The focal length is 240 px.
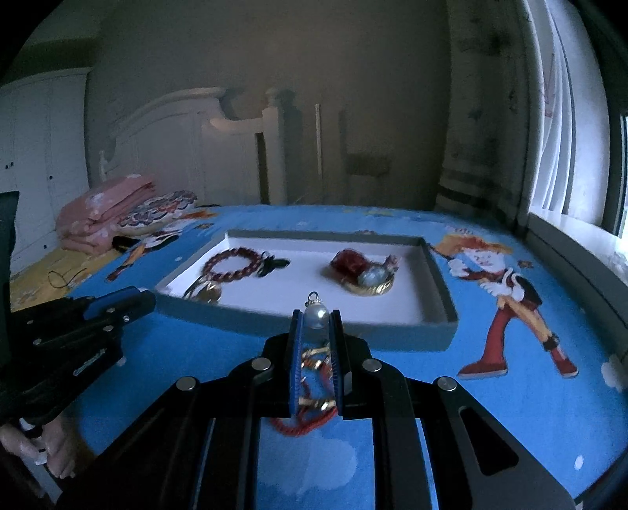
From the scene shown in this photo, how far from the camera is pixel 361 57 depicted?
727 millimetres

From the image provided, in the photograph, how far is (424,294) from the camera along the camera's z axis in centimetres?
24.3

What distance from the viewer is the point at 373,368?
0.070 m

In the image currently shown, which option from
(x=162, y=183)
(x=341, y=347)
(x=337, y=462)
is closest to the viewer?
(x=341, y=347)

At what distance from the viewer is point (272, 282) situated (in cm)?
28.4

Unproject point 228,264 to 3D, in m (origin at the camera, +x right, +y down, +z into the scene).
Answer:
(-0.123, 0.007, 0.326)

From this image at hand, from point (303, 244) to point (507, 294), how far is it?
29.0 centimetres

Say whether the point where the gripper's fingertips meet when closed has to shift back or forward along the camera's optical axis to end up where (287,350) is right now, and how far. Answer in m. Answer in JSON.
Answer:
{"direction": "back", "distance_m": 0.049}

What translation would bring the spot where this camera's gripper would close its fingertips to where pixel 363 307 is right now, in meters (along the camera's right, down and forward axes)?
(0.047, 0.012, 0.109)

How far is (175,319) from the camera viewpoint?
0.741ft

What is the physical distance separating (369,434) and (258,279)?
0.710 feet

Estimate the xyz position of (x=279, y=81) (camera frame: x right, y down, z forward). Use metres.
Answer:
(-0.159, -0.778, 0.844)

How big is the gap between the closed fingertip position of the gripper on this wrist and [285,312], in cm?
11.3

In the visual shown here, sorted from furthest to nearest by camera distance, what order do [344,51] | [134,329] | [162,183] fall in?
[162,183]
[344,51]
[134,329]

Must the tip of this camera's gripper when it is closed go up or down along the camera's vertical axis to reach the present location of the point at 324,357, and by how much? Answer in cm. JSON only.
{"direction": "down", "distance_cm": 4.1}

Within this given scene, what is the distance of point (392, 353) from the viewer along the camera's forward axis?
0.184 meters

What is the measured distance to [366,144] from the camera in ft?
2.957

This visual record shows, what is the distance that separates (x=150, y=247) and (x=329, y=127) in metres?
0.821

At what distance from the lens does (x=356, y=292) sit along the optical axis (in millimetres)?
254

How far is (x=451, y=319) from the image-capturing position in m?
0.177

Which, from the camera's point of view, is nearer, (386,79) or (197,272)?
(197,272)

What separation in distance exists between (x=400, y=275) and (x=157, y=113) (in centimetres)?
145.7

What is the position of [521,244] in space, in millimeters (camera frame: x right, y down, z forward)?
(422, -31, 364)

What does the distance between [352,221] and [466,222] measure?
0.891ft

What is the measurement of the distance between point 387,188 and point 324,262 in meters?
0.767

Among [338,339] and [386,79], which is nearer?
[338,339]

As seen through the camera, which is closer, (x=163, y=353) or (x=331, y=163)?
(x=163, y=353)
